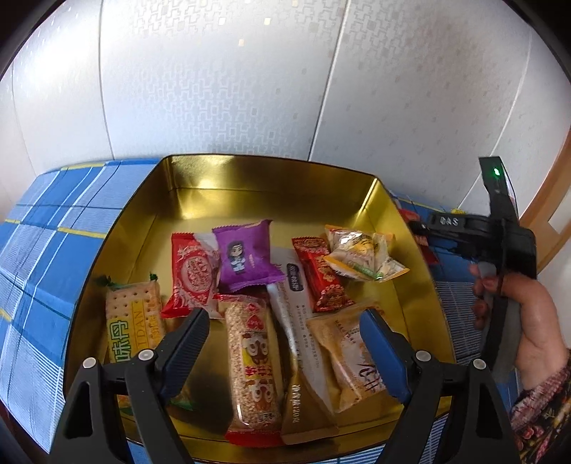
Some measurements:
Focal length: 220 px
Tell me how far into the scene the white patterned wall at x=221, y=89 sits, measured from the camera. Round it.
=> 26 centimetres
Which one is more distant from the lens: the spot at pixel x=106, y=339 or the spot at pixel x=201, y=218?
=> The spot at pixel x=201, y=218
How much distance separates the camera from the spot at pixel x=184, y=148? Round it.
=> 33 centimetres
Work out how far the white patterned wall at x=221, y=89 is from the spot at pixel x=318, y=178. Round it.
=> 20 centimetres
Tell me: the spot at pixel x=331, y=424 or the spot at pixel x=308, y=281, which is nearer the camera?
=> The spot at pixel x=331, y=424
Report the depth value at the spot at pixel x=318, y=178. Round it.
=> 27 centimetres
